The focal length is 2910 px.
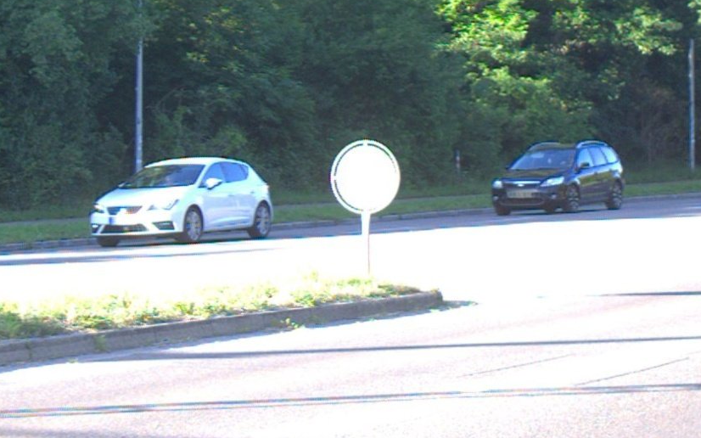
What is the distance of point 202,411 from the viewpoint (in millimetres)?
16212

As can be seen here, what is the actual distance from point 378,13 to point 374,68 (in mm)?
1399

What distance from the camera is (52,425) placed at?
1544 centimetres

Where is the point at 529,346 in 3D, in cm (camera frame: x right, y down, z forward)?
(131, 93, 2145)

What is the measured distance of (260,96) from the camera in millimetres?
67314

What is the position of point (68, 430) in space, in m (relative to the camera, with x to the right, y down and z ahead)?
(-1.47, 1.10, 15.13)

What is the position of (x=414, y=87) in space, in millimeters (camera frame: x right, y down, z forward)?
(1651, -3366, 74911)

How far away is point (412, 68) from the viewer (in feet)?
240

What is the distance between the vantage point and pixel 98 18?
58665 millimetres

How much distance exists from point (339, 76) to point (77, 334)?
2090 inches

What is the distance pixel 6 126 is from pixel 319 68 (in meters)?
16.0

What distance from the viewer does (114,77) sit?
205 feet

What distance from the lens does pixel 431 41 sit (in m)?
73.4

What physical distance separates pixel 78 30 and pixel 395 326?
34.7 m

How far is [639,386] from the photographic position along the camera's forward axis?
1831cm

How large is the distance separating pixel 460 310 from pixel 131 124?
142 feet

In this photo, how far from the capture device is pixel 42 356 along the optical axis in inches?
782

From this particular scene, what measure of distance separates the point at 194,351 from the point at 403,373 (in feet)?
7.43
